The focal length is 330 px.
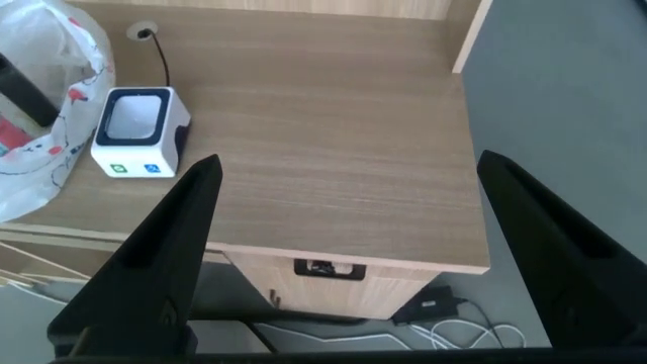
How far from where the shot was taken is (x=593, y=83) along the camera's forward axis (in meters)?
1.665

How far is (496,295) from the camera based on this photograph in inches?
43.36

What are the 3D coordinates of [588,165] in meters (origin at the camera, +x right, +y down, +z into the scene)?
(1.129, -0.067, 1.389)

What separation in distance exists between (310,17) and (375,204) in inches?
16.38

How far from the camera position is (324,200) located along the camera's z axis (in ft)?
1.456

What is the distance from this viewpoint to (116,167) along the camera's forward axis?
1.440ft

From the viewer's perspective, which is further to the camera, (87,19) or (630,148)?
(630,148)

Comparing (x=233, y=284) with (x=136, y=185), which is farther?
(x=233, y=284)

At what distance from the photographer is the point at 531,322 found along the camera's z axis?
1.061 metres

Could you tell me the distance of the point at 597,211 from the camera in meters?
1.276

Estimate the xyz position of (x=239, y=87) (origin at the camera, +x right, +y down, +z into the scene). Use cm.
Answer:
(-13.8, -15.6, 55.1)

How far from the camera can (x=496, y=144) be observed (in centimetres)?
143.2

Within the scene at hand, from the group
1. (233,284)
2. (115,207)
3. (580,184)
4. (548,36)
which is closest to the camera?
(115,207)

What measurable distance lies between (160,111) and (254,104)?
0.142 meters

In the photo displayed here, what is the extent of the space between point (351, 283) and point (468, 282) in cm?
71.6

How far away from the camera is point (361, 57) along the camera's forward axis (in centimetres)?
59.7

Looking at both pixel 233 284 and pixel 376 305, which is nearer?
pixel 376 305

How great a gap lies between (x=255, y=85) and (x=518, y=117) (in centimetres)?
141.0

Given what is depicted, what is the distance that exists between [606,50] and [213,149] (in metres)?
2.278

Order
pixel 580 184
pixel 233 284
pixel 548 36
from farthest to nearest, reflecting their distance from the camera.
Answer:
pixel 548 36, pixel 580 184, pixel 233 284

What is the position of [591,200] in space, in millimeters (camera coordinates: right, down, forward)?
(1069, 78, 1300)

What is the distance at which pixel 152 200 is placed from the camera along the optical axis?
0.440 meters

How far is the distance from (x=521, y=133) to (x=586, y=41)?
918mm
